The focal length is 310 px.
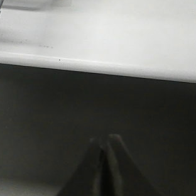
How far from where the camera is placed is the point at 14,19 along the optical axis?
18.09 inches

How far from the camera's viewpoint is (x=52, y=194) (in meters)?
1.074

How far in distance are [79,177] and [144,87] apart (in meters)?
1.123

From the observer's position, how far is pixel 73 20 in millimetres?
456

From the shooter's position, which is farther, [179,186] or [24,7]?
[179,186]

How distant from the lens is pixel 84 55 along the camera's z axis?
43.0cm

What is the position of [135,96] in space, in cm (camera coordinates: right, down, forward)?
(14.5, -0.6, 118.1)

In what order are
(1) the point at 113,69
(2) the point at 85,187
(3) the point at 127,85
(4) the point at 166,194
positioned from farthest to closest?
1. (3) the point at 127,85
2. (4) the point at 166,194
3. (1) the point at 113,69
4. (2) the point at 85,187

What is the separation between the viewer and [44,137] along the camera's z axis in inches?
45.28

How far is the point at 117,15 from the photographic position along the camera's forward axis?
0.457 meters

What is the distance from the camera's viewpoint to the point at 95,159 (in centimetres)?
9.4

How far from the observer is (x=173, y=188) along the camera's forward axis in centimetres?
104.7

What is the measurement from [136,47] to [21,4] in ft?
0.628

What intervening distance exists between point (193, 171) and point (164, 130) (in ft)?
0.541

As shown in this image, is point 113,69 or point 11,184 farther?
point 11,184

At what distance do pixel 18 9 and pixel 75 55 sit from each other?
0.403ft

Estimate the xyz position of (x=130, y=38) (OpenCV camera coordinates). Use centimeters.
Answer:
(4.7, -8.6, 43.9)

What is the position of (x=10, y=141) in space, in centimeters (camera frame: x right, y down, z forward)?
(-32.0, 15.8, 115.2)

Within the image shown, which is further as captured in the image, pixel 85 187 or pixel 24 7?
pixel 24 7

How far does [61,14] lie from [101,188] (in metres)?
0.410

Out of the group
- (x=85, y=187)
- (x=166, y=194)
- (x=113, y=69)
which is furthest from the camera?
(x=166, y=194)

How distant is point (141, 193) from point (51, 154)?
107.9 cm

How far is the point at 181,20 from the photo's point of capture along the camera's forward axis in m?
0.449
